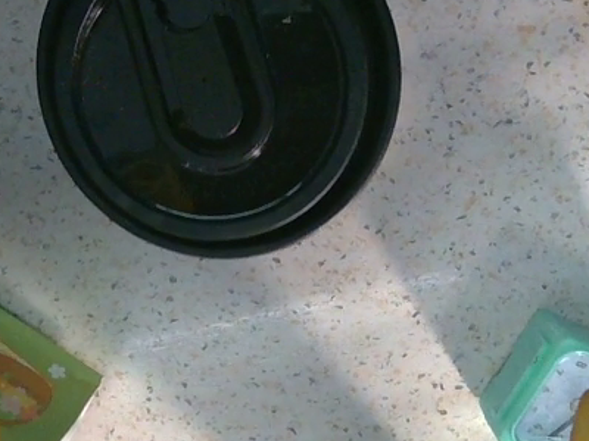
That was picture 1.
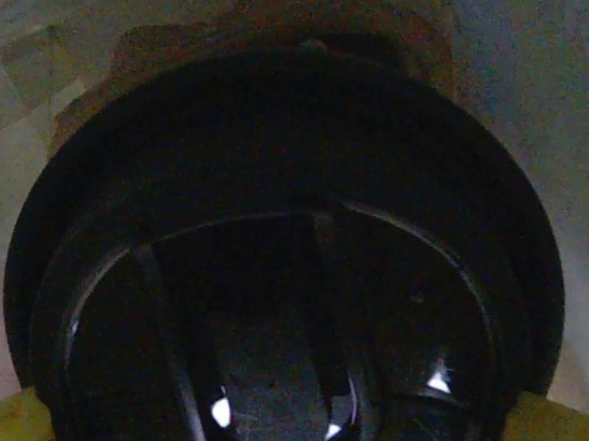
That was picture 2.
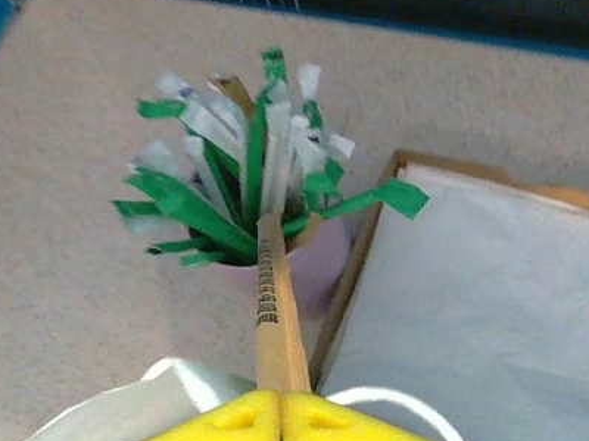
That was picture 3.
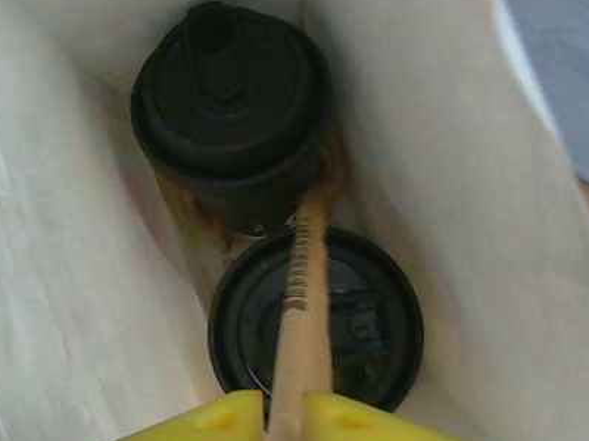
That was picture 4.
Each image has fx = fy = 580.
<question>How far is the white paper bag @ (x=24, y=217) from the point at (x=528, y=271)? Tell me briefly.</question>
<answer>About 13.7 cm apart.</answer>
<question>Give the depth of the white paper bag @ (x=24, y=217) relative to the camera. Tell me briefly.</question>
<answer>About 16.1 cm from the camera.</answer>
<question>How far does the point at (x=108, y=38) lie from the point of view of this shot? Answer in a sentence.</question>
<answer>I'd estimate 24.4 cm.</answer>
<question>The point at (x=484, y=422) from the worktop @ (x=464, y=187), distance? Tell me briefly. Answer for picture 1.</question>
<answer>Straight line: 12.4 cm.</answer>
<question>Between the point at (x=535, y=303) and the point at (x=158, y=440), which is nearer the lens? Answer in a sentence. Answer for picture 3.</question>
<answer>The point at (x=158, y=440) is nearer the lens.</answer>
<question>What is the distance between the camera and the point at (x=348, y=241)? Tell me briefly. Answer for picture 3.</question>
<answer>44.7 cm from the camera.</answer>
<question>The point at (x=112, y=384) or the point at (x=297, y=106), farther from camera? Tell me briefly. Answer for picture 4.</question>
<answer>Looks like the point at (x=297, y=106).</answer>
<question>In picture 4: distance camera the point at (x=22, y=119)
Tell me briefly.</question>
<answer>Approximately 17.7 cm.</answer>
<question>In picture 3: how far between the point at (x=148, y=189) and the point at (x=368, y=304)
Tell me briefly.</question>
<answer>About 22.0 cm apart.</answer>
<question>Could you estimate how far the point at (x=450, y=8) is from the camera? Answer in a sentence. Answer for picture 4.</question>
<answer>I'd say 13.1 cm.</answer>
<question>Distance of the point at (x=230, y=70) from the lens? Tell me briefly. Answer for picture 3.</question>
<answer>About 62.8 cm.</answer>
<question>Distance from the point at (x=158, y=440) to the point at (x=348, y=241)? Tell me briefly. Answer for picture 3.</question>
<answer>Just about 37.9 cm.</answer>
